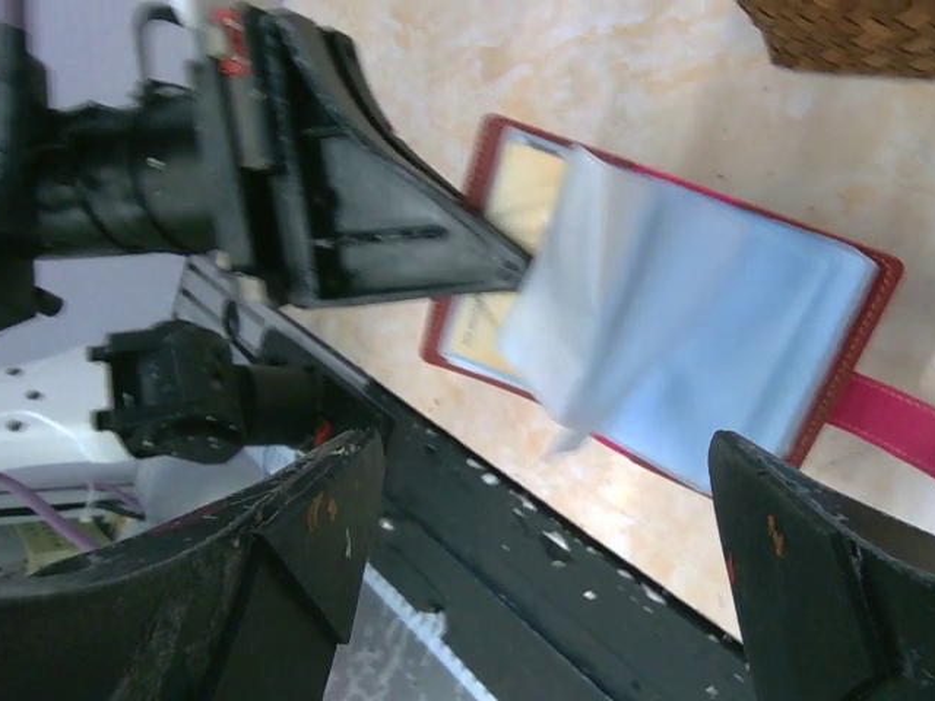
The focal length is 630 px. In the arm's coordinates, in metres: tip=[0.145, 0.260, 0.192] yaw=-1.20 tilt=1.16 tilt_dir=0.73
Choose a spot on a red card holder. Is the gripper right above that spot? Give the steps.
Red card holder: pixel (932, 438)
Where the gripper would land: (793, 451)
Offset right in the image ≈ 0.065 m
Offset up in the image ≈ 0.004 m
Image right, in the arm's axes = (cos(yaw), sin(yaw)) = (cos(-1.20), sin(-1.20)) = (0.362, -0.932)
Image up, in the arm's axes = (-sin(yaw), cos(yaw)) = (0.932, 0.362)
Move = offset right × image right + offset up × image up = 0.065 × (0.362, -0.932) + 0.004 × (0.932, 0.362) = (0.027, -0.059) m
Target = tip + move = (0.145, 0.260) + (0.027, -0.059) = (0.172, 0.201) m
Distance to move = √(0.027² + (-0.059)²) = 0.065 m
Lined up (within 0.02 m)? 0.065 ≥ 0.02, so no
